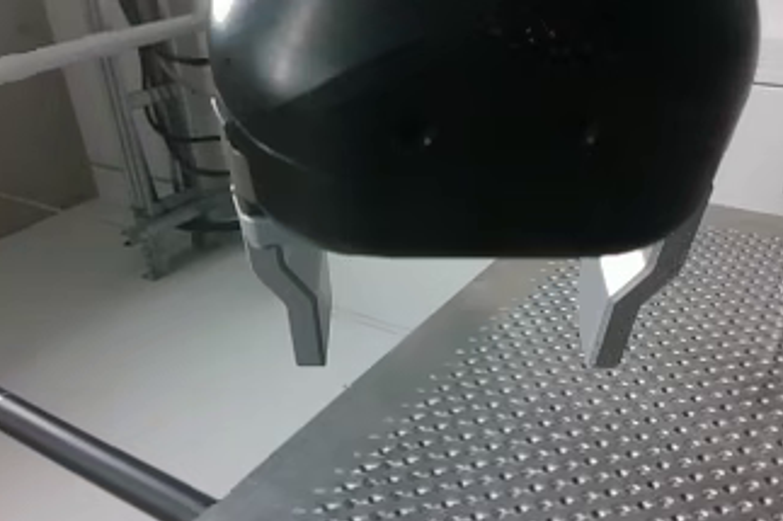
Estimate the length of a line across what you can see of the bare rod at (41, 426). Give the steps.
Actual size ≈ 2.8 cm
Endpoints: (30, 447), (48, 413)
Size in the image = sqrt((48 - 30)^2 + (447 - 413)^2) = 38 px
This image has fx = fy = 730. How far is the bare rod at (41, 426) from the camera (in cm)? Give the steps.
Distance from the camera = focal length * actual size / size in the image = 730 * 2.8 / 38 = 53.8 cm
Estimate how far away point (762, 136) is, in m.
1.183
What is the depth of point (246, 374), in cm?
178.9
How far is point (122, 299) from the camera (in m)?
2.139
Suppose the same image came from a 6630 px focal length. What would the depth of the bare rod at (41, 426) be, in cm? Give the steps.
Distance from the camera = focal length * actual size / size in the image = 6630 * 2.8 / 38 = 488.5 cm
